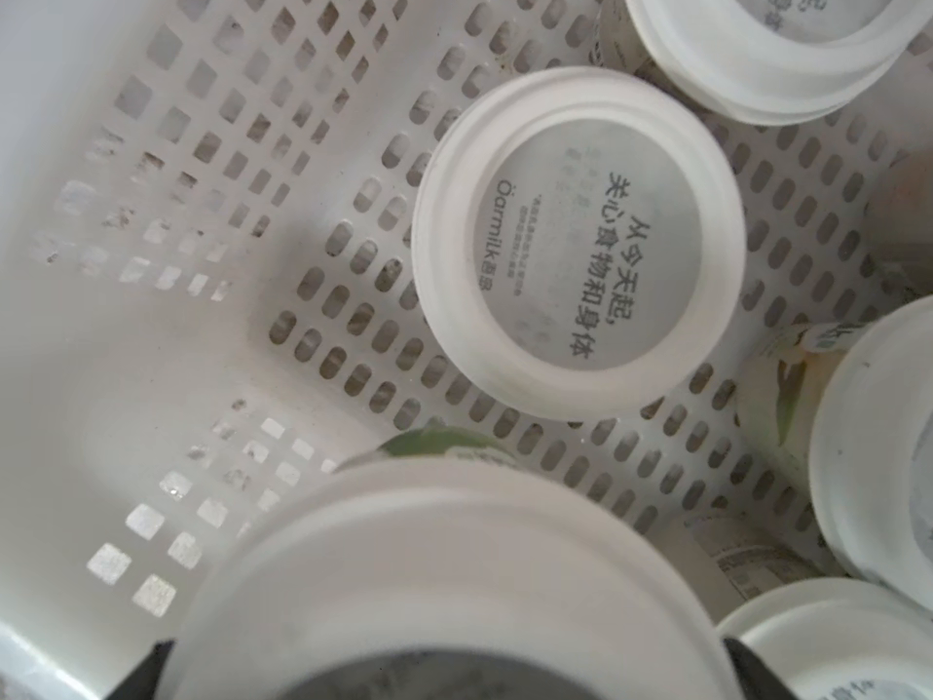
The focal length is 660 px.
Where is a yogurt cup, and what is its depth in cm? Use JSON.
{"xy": [580, 223], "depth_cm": 13.5}
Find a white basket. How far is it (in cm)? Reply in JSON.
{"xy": [132, 333], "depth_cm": 15.5}
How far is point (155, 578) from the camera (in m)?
0.117
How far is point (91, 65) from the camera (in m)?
0.107
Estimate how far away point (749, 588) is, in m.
0.165
